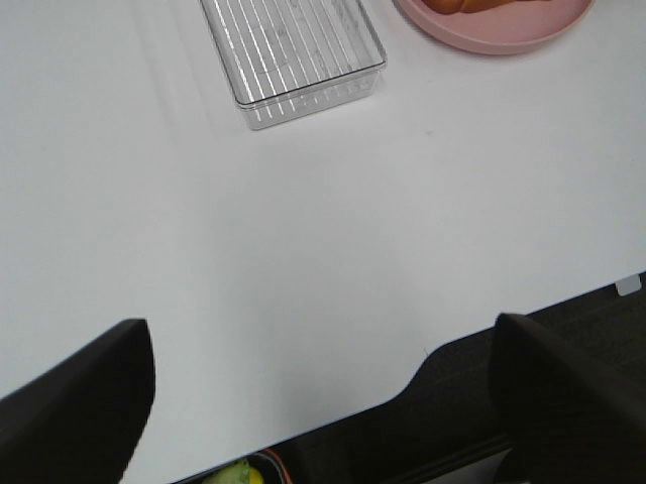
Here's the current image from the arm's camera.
The photo places pixel 334,314 at a depth of 39 cm.
The real-world distance between pixel 355,296 and pixel 334,314 is approximately 2 cm.
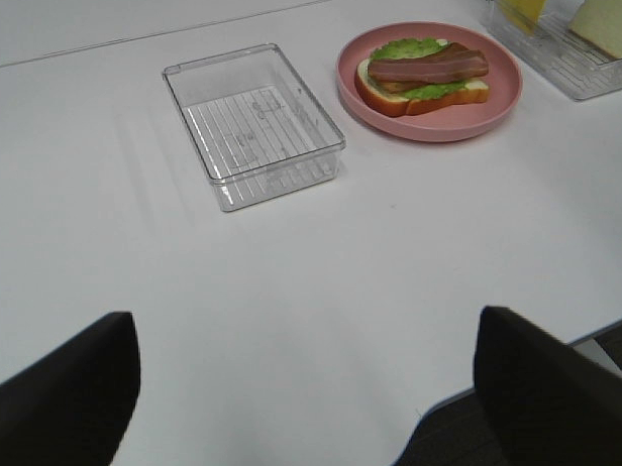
The photo places pixel 538,227 at a depth of 46 cm.
The real-world distance between pixel 361,375 and pixel 538,227 is approximately 22 cm.
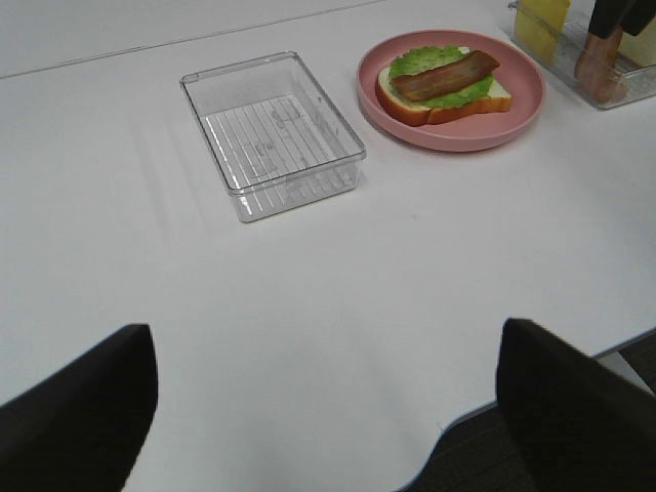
The photo places pixel 271,376 at a depth of 37 cm.
The real-world distance between pixel 582,454 and pixel 343,437 is approximately 28 cm.
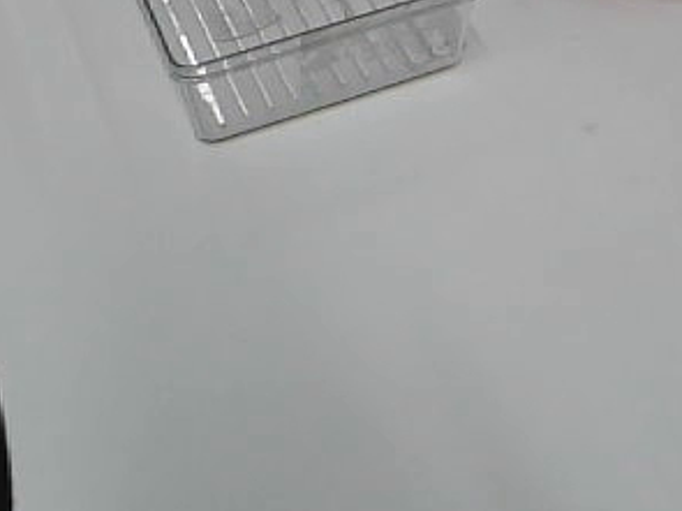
The photo places pixel 313,475 at a depth of 39 cm.
The real-world distance between pixel 8,384 and pixel 144,3 is approximately 16 cm.
